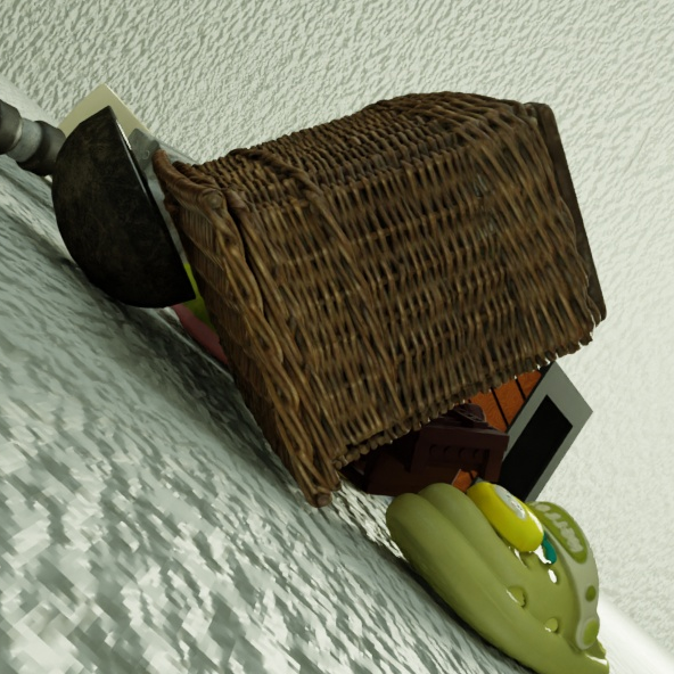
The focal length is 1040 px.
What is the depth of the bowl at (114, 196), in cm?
60.7
